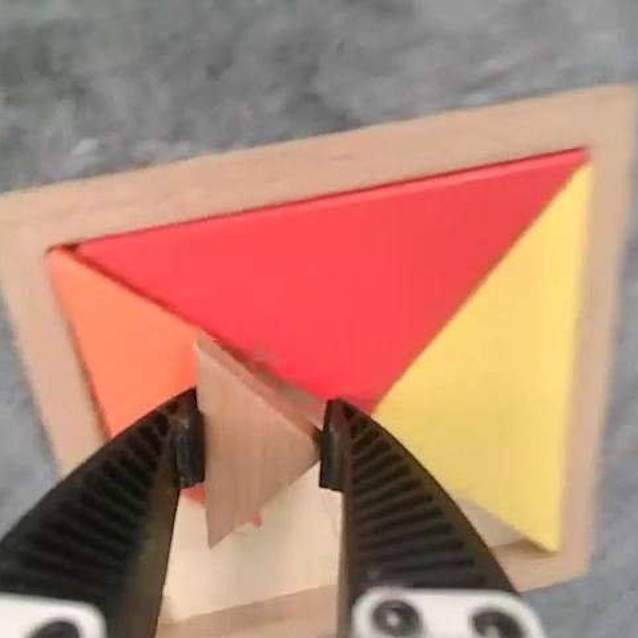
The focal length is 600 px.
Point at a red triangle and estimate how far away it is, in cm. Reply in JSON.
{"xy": [331, 289], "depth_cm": 12.9}
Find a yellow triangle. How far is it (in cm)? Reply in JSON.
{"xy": [480, 406], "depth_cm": 14.7}
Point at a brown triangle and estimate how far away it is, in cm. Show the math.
Position in the image: (261, 441)
Opposite edges: (206, 441), (316, 433)
Size in pixels = sqrt((316 - 206)^2 + (441 - 433)^2) = 110 px
Actual size: about 2.3 cm
Distance from the camera = focal length * actual size / size in pixels = 600 * 2.3 / 110 = 12.5 cm
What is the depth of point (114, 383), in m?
0.130
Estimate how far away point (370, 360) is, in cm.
13.7
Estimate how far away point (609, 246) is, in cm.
13.7
